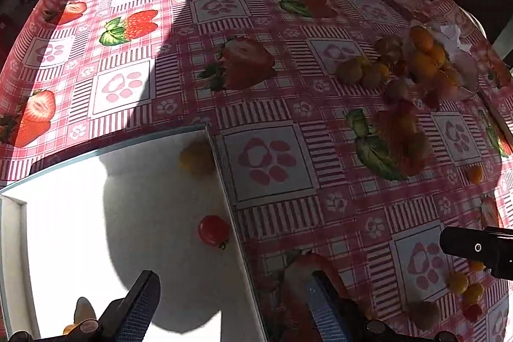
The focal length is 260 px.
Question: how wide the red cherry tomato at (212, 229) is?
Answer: 2.2 centimeters

